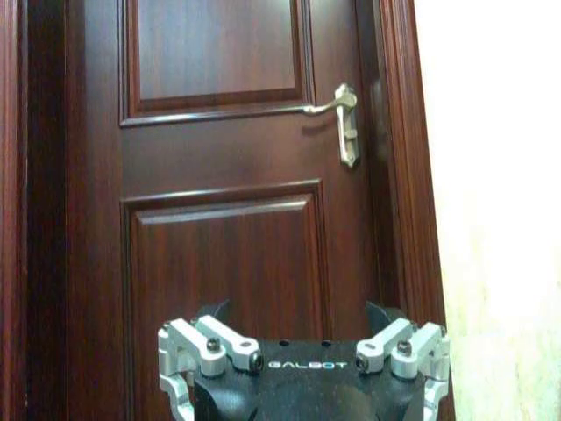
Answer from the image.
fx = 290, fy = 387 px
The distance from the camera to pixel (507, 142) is 56.3 centimetres.
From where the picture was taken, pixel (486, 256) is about 54.9 centimetres away.
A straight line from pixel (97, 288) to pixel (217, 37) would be 50.0 centimetres long.
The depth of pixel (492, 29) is 58.0 centimetres.
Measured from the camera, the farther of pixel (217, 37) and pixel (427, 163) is pixel (217, 37).
